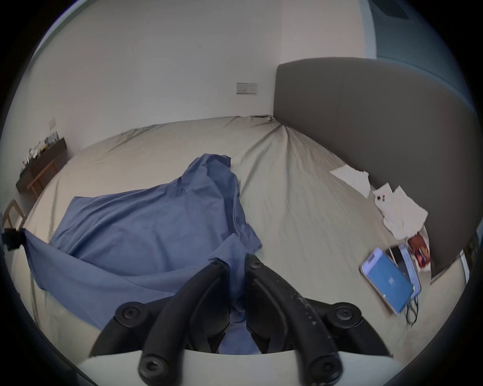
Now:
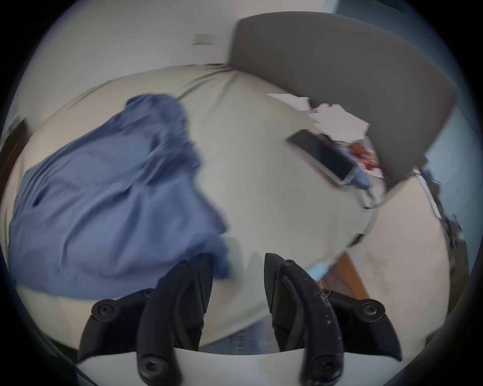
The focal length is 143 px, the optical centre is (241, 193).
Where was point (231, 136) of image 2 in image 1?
[311, 278]
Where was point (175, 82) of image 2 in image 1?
[228, 151]
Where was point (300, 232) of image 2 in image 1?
out of view
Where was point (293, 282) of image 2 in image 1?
on the gripper
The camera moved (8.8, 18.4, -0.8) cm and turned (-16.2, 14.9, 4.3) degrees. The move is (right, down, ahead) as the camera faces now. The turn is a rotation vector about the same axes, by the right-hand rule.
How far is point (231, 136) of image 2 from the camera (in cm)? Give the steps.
In image 1: (311, 278)
Lens distortion: too large to triangulate
Depth ≈ 26.3 cm
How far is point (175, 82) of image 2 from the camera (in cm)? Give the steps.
In image 1: (228, 151)
Lens distortion: too large to triangulate
Depth ≈ 46.0 cm
